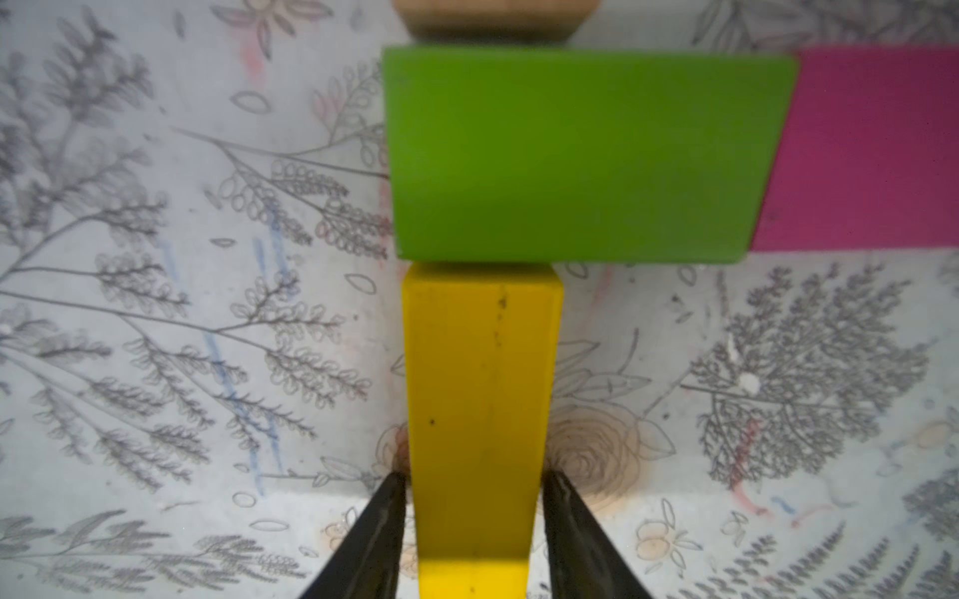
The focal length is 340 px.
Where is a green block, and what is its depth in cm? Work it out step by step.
Location: (561, 154)
Edges: (390, 153), (773, 158)
Size in pixels = sqrt((773 - 390)^2 + (158 - 153)^2) = 383 px
Real size ≈ 6.0 cm
Depth = focal length * real size / size in pixels = 340 * 6.0 / 383 = 5.3 cm
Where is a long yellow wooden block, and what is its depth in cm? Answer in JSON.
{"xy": [481, 315], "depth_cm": 6.2}
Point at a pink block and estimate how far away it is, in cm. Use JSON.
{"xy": [864, 181], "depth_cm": 5.5}
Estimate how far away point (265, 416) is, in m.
0.087
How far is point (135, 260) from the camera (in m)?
0.073
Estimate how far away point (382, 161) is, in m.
0.066
